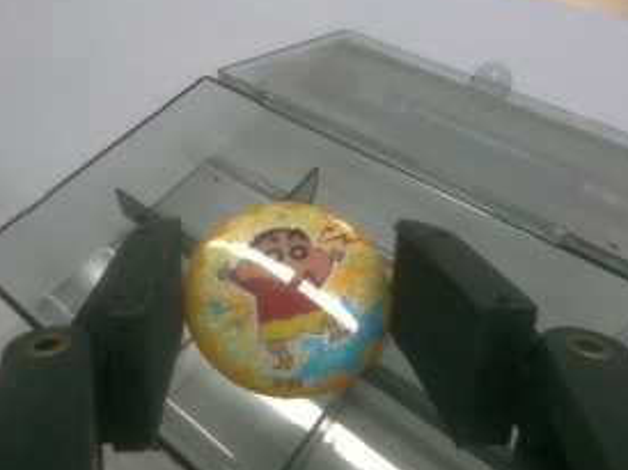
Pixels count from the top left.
Suppose you skip the round badge except when it is nearer the camera than the lid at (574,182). Do you skip the round badge?

No

In pixel coordinates, is x of the lid minus x of the round badge positive or negative?

Positive

To tow the lid toward the nearer side edge of the picture, do you pull it left?

No

If someone wrongly assumed the round badge and the lid were equally far from the camera, would they overestimate or underestimate how big the lid is compared with the round badge?

Underestimate

Treating the picture as a map oriented with north at the top, which is further south: the lid or the round badge?

The round badge

